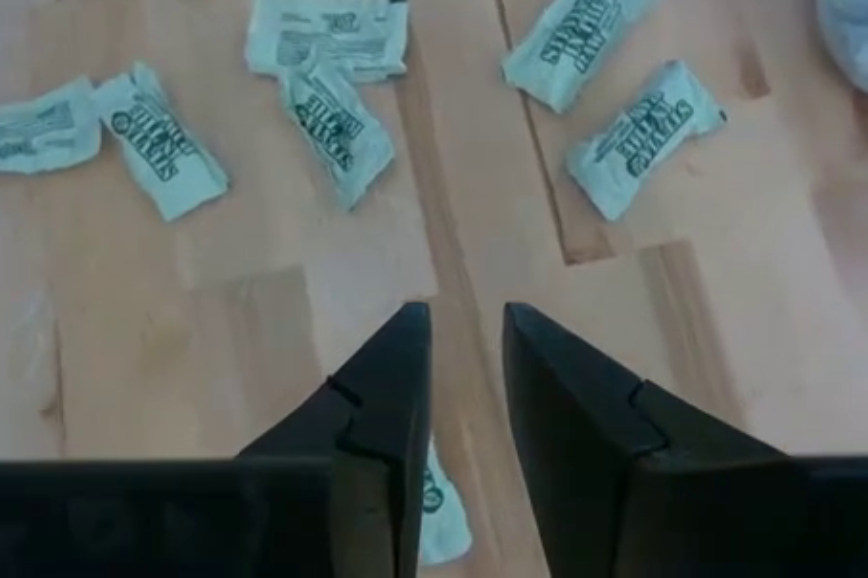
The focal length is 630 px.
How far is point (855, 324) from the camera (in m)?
0.203
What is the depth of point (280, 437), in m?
0.063
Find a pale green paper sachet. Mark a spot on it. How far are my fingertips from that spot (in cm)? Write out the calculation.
Where the fingertips would meet: pixel (481, 336), depth ≈ 10.9 cm
Pale green paper sachet: pixel (179, 175), depth ≈ 21.7 cm
Ahead = object depth - fingertip depth = 21.7 - 10.9 = 10.8 cm
Right of the fingertips ≈ -9.4 cm
Down from the fingertips ≈ -3.8 cm
Straight-line distance = √(ahead² + right² + down²) = √(10.8² + (-9.4)² + (-3.8)²) = 14.8 cm
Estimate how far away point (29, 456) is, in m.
0.204
